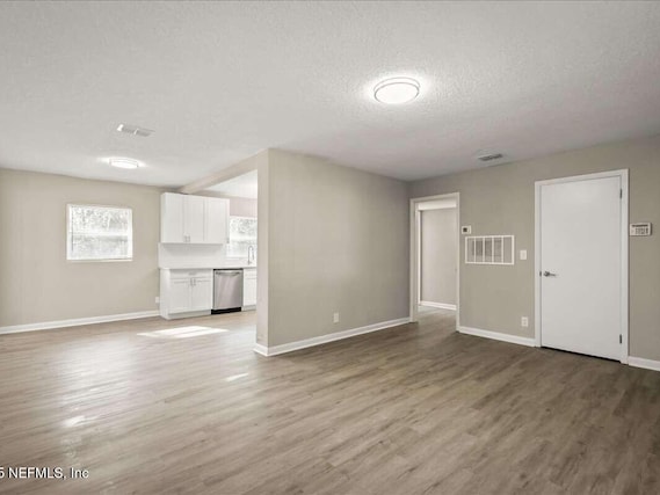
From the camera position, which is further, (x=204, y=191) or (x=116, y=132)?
(x=204, y=191)

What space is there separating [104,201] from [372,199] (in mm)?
4621

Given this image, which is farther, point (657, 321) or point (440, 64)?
point (657, 321)

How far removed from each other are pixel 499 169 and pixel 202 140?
3925mm

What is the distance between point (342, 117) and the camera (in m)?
3.21

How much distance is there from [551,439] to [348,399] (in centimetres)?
145

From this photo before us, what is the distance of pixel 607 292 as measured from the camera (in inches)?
156

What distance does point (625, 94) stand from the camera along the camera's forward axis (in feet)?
8.87

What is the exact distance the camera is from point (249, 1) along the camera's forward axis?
1731 millimetres

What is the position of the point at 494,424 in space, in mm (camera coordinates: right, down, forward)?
(1175, 1266, 2500)

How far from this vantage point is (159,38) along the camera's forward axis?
2029 millimetres

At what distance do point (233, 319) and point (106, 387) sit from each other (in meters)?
3.17

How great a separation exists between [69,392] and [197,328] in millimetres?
2497

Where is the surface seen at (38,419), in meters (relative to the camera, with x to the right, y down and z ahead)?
(-2.14, 1.26, 2.60)

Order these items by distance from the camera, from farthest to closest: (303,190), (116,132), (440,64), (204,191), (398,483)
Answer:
1. (204,191)
2. (303,190)
3. (116,132)
4. (440,64)
5. (398,483)

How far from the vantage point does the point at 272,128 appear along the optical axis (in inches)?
137

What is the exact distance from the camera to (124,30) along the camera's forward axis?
1.96 meters

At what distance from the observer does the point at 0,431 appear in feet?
7.91

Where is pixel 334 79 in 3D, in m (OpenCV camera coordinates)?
(0.03, -1.19, 2.49)

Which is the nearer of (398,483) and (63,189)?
(398,483)

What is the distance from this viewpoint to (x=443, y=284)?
779 centimetres

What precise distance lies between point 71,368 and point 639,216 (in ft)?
20.5

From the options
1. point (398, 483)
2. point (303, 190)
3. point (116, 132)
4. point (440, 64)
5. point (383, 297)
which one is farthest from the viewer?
point (383, 297)
